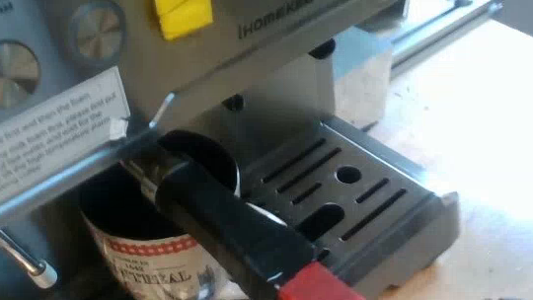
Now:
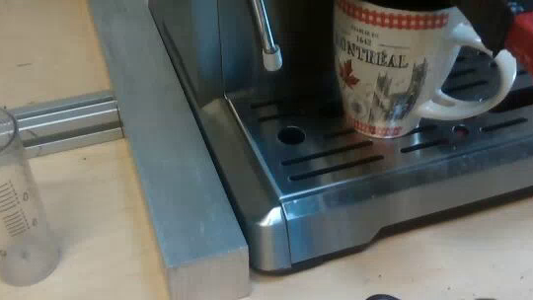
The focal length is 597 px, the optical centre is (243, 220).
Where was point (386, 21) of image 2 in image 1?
[150, 251]
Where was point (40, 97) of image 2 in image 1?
out of view
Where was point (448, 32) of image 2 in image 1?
hidden
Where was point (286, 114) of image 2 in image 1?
out of view
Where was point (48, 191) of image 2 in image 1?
out of view
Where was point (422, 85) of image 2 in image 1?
[214, 280]
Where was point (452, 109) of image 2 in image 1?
hidden
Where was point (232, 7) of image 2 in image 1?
out of view
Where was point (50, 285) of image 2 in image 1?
out of view
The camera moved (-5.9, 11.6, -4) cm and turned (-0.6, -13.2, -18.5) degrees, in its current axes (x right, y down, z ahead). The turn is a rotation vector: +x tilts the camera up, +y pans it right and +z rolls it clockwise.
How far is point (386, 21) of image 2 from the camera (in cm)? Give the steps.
Same point in image 1: (150, 251)
Lens distortion: small
Without the rotation = (150, 251) rotated by (0.6, 13.2, 18.5) degrees = (282, 236)
Parallax in y = 236 - 21 = 215 px
Pixels from centre = 236 - 220 = 16 px
Depth = (focal length * move down - pixels from centre * move ahead) / parallax = (597 * 11.6 - 16 * (-4)) / 215 = (6925.2 - (-64)) / 215 = 6989.2 / 215 = 32.5 cm
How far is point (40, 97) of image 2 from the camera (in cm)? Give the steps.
Same point in image 1: out of view, so can't triangulate
Depth by eye ≈ 53.1 cm
